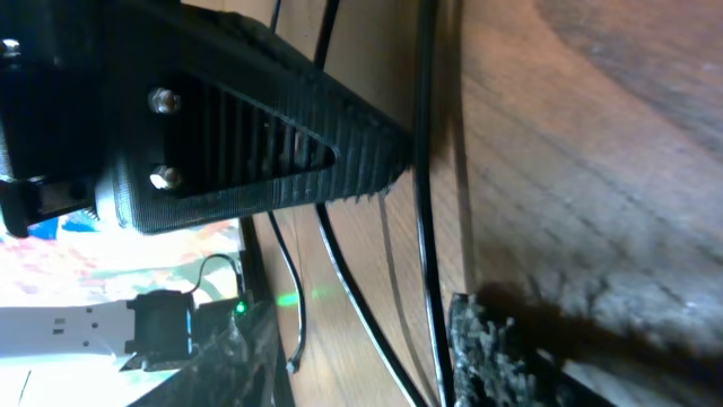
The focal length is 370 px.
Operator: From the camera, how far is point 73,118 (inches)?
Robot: 3.7 inches.
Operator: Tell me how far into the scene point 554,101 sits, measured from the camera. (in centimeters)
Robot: 6.4 centimeters.
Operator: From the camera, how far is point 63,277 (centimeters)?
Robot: 102.7 centimeters.
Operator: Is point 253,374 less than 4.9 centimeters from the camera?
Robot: No.
